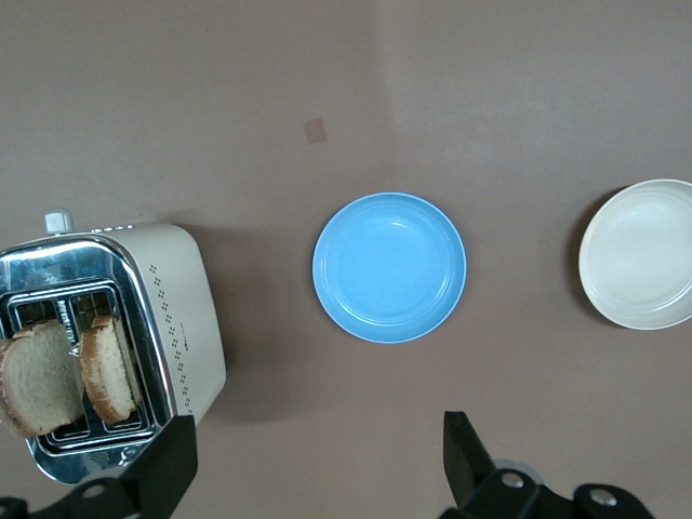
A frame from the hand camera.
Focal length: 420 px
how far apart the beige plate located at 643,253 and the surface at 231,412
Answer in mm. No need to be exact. 602
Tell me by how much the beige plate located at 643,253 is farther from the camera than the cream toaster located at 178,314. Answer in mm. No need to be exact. 94
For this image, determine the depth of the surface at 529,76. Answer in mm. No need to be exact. 528
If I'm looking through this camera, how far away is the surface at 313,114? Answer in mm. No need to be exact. 536
